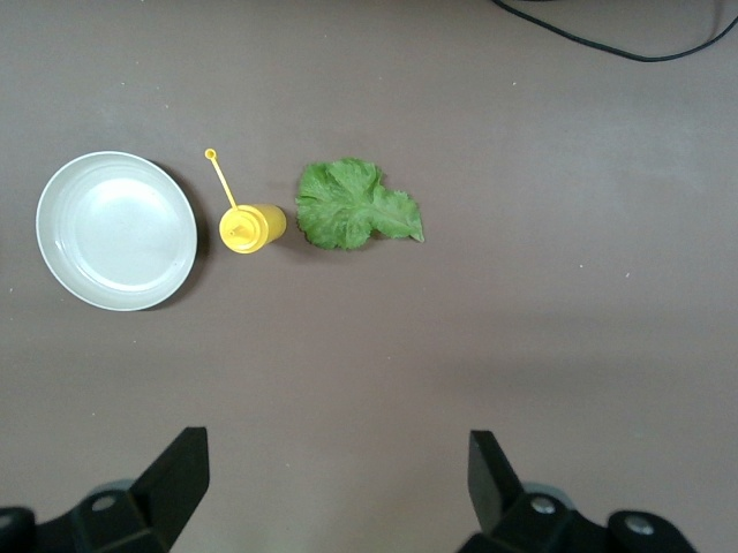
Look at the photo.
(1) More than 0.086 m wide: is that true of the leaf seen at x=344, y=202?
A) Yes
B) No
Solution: A
